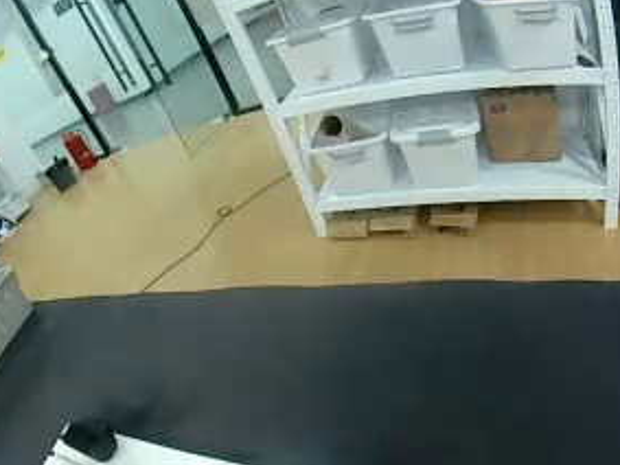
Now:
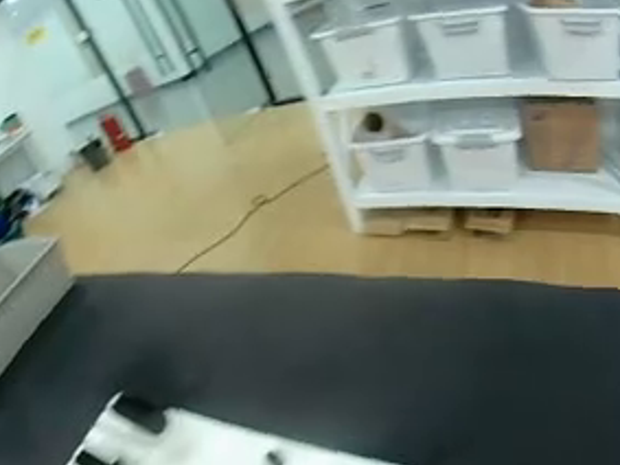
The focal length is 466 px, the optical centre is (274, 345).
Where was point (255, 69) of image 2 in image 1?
[215, 79]
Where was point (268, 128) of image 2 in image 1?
[231, 138]
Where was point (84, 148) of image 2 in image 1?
[50, 168]
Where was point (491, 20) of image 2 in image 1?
[445, 15]
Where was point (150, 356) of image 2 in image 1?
[101, 380]
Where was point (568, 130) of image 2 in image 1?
[528, 120]
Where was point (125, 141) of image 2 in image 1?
[91, 159]
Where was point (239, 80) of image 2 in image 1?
[201, 91]
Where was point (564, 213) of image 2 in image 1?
[529, 204]
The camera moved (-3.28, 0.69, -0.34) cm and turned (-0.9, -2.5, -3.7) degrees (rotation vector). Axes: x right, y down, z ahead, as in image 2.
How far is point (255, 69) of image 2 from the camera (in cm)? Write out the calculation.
In image 1: (215, 79)
Lens distortion: too large to triangulate
Depth by eye ~ 317.8 cm
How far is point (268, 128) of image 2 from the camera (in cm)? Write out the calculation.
In image 1: (231, 138)
Lens distortion: too large to triangulate
Depth by eye ~ 301.0 cm
